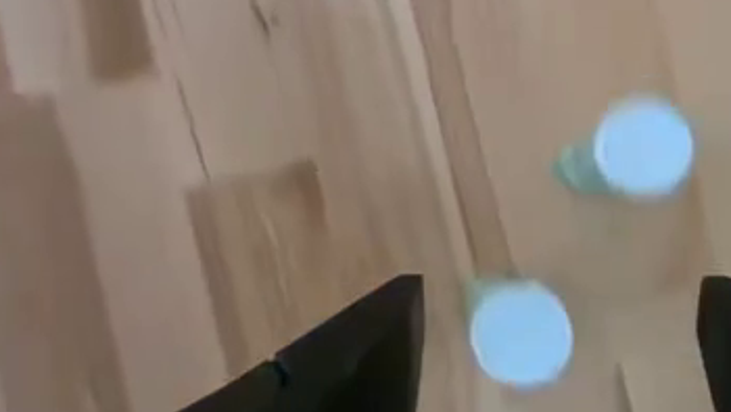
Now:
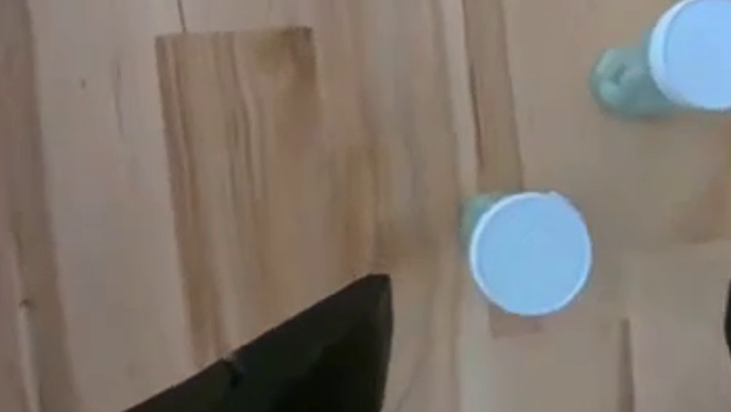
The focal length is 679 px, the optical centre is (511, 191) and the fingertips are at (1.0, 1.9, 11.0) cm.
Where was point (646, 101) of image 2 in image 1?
[602, 184]
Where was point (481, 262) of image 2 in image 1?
[481, 348]
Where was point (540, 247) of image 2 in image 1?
[528, 330]
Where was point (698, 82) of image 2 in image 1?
[636, 175]
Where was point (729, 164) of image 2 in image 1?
[689, 222]
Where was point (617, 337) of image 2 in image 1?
[611, 387]
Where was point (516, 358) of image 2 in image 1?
out of view
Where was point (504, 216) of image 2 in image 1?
[496, 309]
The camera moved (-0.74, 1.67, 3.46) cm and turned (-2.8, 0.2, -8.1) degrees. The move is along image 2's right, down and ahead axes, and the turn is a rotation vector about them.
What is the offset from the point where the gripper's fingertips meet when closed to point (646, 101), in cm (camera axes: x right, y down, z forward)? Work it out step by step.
In image 1: (602, 184)
Lens distortion: small
With the camera's turn undone = (602, 184) rotated by (2.8, -0.2, 8.1) degrees = (602, 164)
Parallax in y = 164 - 101 = 63 px
Pixels from centre = 164 - 191 = -27 px
Depth = (focal length * move down - pixels from centre * move ahead) / parallax = (679 * 1.67 - (-27) * 3.46) / 63 = (1133.93 - (-93.42)) / 63 = 1227.35 / 63 = 19.5 cm
Right of the camera = (x - centre x) * depth / focal length = (646 - 511) * 19.5 / 679 = 3.9 cm
Down from the camera = (y - centre y) * depth / focal length = (101 - 191) * 19.5 / 679 = -2.6 cm
Offset = (right, down, depth) - fingertips = (3.9, -2.6, 19.5) - (1.0, 1.9, 11.0) = (2.9, -4.5, 8.5) cm
Would the fingertips close on that exact spot? no
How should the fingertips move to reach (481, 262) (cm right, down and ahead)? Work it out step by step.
In image 1: (481, 348)
Lens distortion: small
With the camera's turn undone = (481, 348) rotated by (2.8, -0.2, 8.1) degrees = (460, 308)
Parallax in y = 308 - 262 = 46 px
Pixels from centre = 308 - 191 = 117 px
Depth = (focal length * move down - pixels from centre * move ahead) / parallax = (679 * 1.67 - 117 * 3.46) / 46 = (1133.93 - 404.82) / 46 = 729.11 / 46 = 15.9 cm
Right of the camera = (x - centre x) * depth / focal length = (481 - 511) * 15.9 / 679 = -0.7 cm
Down from the camera = (y - centre y) * depth / focal length = (262 - 191) * 15.9 / 679 = 1.7 cm
Offset = (right, down, depth) - fingertips = (-0.7, 1.7, 15.9) - (1.0, 1.9, 11.0) = (-1.7, -0.2, 4.9) cm
Would the fingertips close on that exact spot? no
